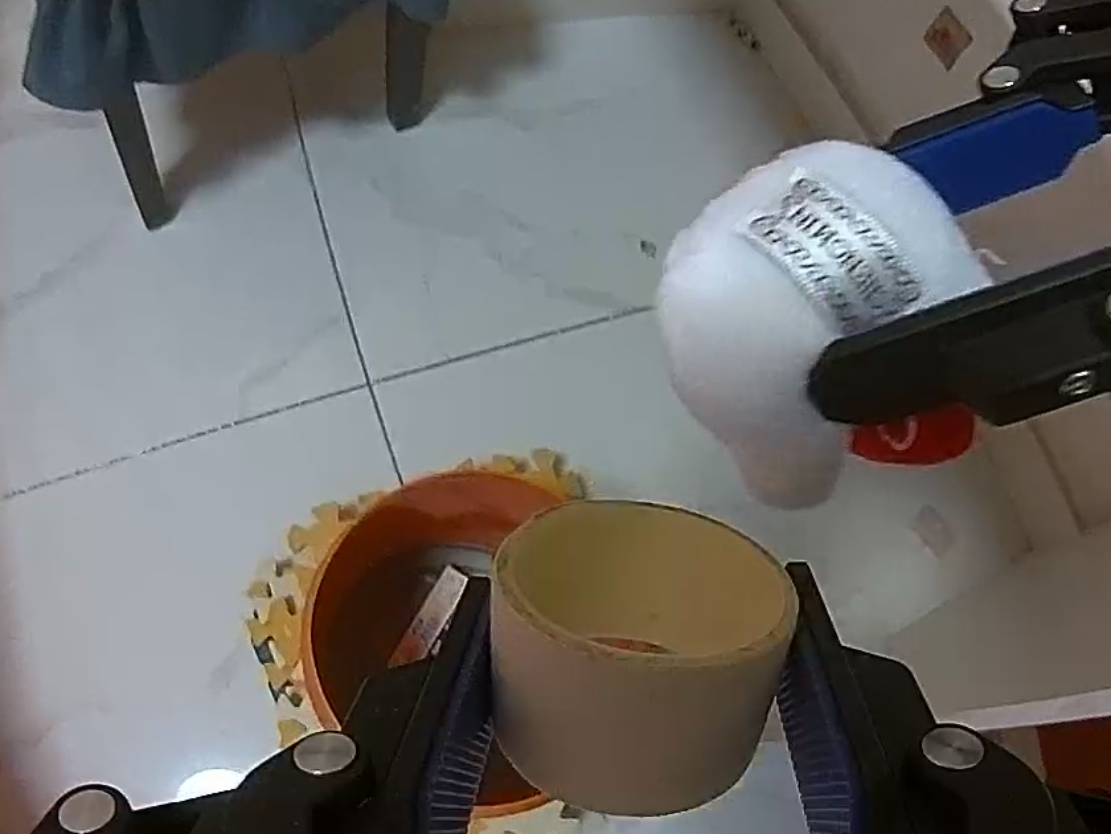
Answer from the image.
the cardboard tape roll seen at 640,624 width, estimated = 3.4 centimeters.
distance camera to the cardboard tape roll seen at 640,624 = 10.3 centimeters.
